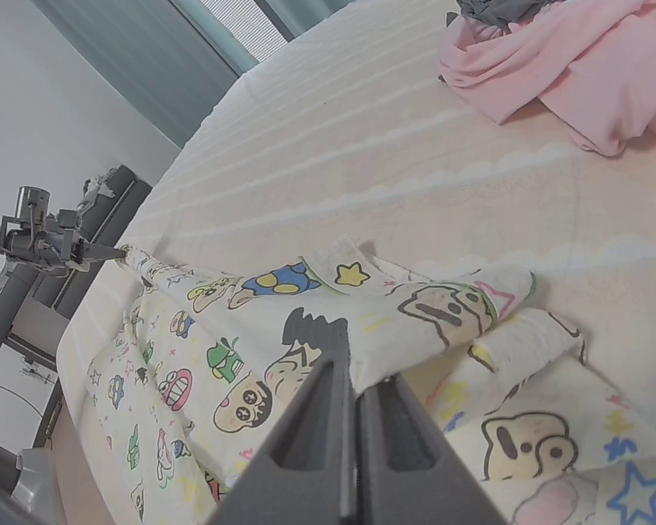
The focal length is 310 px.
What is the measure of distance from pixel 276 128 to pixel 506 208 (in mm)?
443

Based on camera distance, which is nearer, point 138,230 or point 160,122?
point 138,230

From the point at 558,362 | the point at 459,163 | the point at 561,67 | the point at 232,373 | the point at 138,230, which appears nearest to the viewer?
the point at 558,362

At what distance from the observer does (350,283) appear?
0.669 feet

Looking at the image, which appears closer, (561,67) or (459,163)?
(561,67)

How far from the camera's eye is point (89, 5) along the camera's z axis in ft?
4.297

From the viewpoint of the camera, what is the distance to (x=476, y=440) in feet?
0.368

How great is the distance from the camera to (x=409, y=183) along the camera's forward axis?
0.235 meters

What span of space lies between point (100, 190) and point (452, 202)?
256.5 cm

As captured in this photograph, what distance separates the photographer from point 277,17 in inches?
50.92

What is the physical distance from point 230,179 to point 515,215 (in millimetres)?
461

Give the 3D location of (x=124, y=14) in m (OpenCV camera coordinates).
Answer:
(-1.388, -1.513, 1.351)

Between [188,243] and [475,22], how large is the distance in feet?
1.654

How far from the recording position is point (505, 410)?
0.110m

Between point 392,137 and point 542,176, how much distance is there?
6.08 inches

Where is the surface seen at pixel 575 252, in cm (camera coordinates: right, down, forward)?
(12.9, 0.1, 13.3)

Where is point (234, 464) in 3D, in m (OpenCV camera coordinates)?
(-0.064, 0.142, 0.197)

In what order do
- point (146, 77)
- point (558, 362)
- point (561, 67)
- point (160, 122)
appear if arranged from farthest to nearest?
point (160, 122), point (146, 77), point (561, 67), point (558, 362)

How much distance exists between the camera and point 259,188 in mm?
409

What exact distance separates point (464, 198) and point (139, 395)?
374 millimetres

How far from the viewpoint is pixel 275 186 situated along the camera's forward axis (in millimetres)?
379

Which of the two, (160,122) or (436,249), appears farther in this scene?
(160,122)

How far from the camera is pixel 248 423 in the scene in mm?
211
